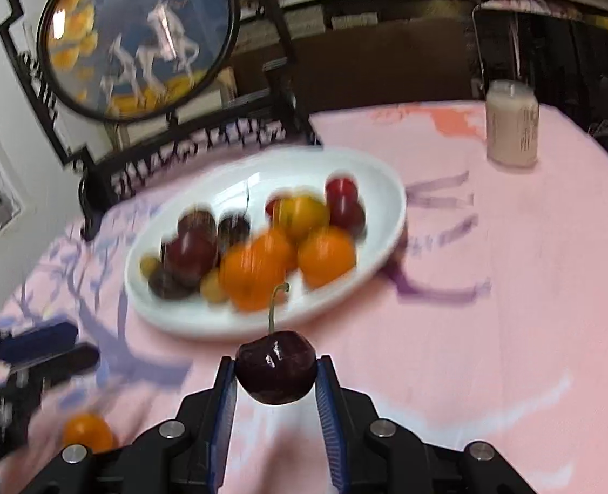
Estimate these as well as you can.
Input: How far is the surface at (322, 230) from where the picture was taken?
Output: roughly 22.7 cm
Input: How much farther from the viewer is the surface at (535, 240) than the surface at (269, 488)?
Output: roughly 8.6 cm
Input: The surface at (383, 204): more than 20 cm from the lens or not?
Output: yes
